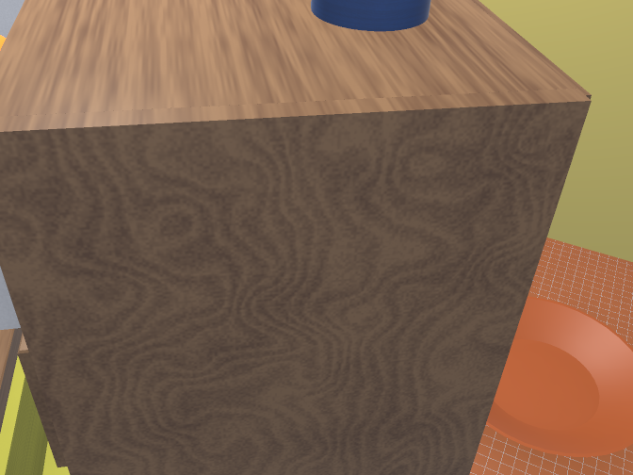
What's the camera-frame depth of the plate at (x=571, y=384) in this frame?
around 572 mm

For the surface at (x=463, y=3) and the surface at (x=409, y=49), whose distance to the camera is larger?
the surface at (x=463, y=3)

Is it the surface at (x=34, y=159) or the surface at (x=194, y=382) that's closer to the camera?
the surface at (x=34, y=159)

